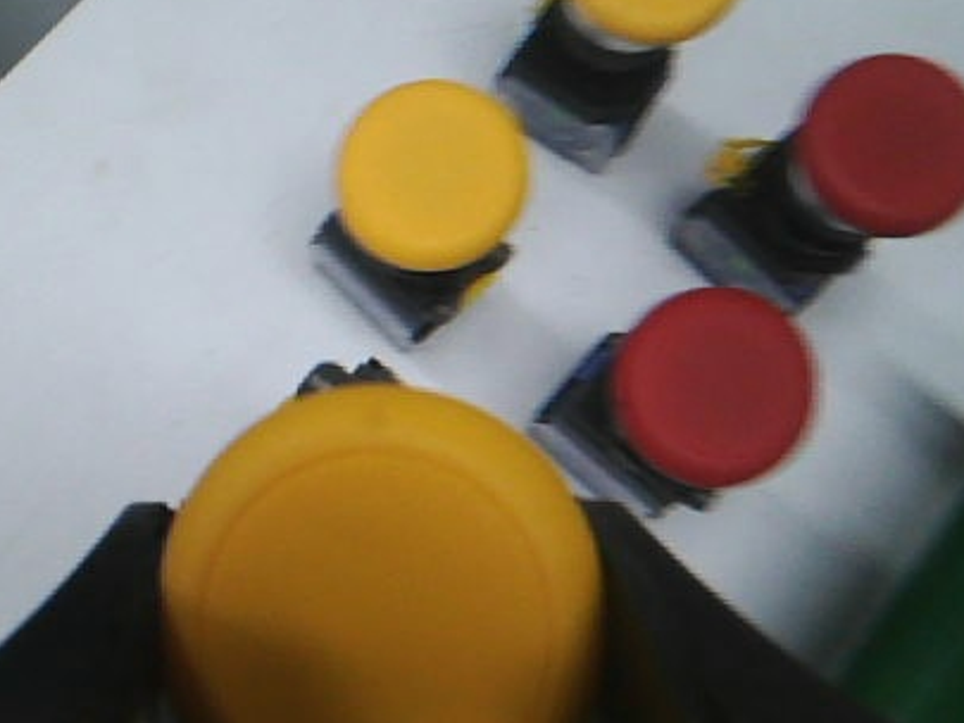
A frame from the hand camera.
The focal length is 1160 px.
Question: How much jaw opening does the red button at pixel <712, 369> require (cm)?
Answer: 3.8

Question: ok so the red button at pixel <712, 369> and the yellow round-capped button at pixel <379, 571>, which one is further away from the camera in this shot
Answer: red button

